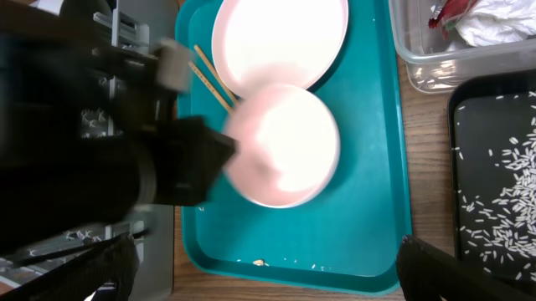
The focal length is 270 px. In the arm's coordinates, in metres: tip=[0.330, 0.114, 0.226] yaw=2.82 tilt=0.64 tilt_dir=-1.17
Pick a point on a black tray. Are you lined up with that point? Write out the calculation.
Black tray: at (494, 119)
Going straight down, the gripper lands at: (358, 188)
Gap right in the image ≈ 0.122 m
Gap up in the image ≈ 0.070 m
Image right, in the arm's axes = (cos(yaw), sin(yaw)) = (cos(2.82), sin(2.82)) = (-0.949, 0.316)
Image up, in the arm's axes = (-sin(yaw), cos(yaw)) = (-0.316, -0.949)
Move = gap right · image right + gap up · image up = 0.122 · (-0.949, 0.316) + 0.070 · (-0.316, -0.949) = (-0.138, -0.028) m
Goal = tip + move = (0.330, 0.114) + (-0.138, -0.028) = (0.192, 0.086) m
Length of the move = √((-0.138)² + (-0.028)²) = 0.141 m
Lined up (within 0.02 m)? 0.141 ≥ 0.02, so no
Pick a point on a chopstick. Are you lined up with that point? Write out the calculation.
Chopstick: at (203, 58)
Going straight down, the gripper lands at: (358, 188)
Gap right in the image ≈ -0.220 m
Gap up in the image ≈ 0.183 m
Image right, in the arm's axes = (cos(yaw), sin(yaw)) = (cos(2.82), sin(2.82)) = (-0.949, 0.316)
Image up, in the arm's axes = (-sin(yaw), cos(yaw)) = (-0.316, -0.949)
Move = gap right · image right + gap up · image up = -0.220 · (-0.949, 0.316) + 0.183 · (-0.316, -0.949) = (0.151, -0.243) m
Goal = tip + move = (0.330, 0.114) + (0.151, -0.243) = (0.481, -0.129) m
Length of the move = √(0.151² + (-0.243)²) = 0.286 m
Lined up (within 0.02 m)? 0.286 ≥ 0.02, so no
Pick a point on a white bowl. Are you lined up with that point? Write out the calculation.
White bowl: at (281, 125)
Going straight down, the gripper lands at: (358, 188)
Gap right in the image ≈ -0.079 m
Gap up in the image ≈ 0.071 m
Image right, in the arm's axes = (cos(yaw), sin(yaw)) = (cos(2.82), sin(2.82)) = (-0.949, 0.316)
Image up, in the arm's axes = (-sin(yaw), cos(yaw)) = (-0.316, -0.949)
Move = gap right · image right + gap up · image up = -0.079 · (-0.949, 0.316) + 0.071 · (-0.316, -0.949) = (0.053, -0.092) m
Goal = tip + move = (0.330, 0.114) + (0.053, -0.092) = (0.383, 0.022) m
Length of the move = √(0.053² + (-0.092)²) = 0.106 m
Lined up (within 0.02 m)? 0.106 ≥ 0.02, so no
